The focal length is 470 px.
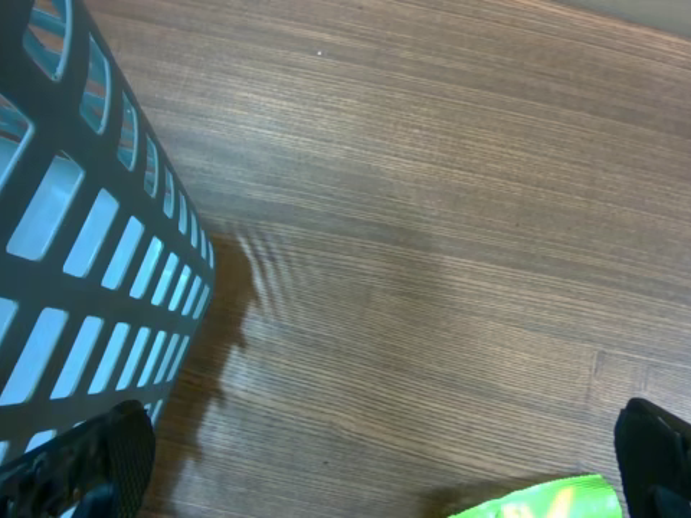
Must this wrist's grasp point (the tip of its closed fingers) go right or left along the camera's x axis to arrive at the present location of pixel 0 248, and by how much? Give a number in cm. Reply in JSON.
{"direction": "left", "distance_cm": 8.7}

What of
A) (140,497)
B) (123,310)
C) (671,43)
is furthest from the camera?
(671,43)

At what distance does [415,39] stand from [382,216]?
0.16 m

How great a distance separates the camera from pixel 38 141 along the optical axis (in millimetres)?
116

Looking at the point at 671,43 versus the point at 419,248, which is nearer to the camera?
the point at 419,248

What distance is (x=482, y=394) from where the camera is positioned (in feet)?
1.00

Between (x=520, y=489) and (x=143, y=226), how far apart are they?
269 millimetres

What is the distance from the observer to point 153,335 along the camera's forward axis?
235mm

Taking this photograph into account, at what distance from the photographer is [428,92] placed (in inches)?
14.39

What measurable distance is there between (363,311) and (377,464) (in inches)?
3.90

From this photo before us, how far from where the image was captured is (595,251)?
32.8 centimetres

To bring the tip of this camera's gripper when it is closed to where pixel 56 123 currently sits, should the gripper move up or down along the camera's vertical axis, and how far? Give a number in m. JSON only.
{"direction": "up", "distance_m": 0.067}

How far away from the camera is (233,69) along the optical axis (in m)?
0.38

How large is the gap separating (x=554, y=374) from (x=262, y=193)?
24.3cm

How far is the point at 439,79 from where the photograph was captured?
368 mm

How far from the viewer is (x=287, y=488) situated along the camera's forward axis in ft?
0.97

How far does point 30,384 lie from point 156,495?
19.5cm

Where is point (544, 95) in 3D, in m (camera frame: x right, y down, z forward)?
(0.161, -0.132, 0.362)

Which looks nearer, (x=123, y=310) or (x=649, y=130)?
(x=123, y=310)

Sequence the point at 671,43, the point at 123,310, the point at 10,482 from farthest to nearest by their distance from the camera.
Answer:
the point at 671,43
the point at 123,310
the point at 10,482

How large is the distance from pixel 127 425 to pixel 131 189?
0.316 ft

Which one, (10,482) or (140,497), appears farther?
(140,497)

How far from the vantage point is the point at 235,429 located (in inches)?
12.10

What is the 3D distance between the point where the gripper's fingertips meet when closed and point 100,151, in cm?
11.1

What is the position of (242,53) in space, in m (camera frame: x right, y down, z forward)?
(-0.081, -0.163, 0.379)

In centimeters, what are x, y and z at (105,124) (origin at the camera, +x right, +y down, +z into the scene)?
(-6.8, -3.9, 14.0)

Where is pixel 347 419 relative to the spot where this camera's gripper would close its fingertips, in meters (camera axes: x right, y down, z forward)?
(-0.006, 0.071, 0.211)
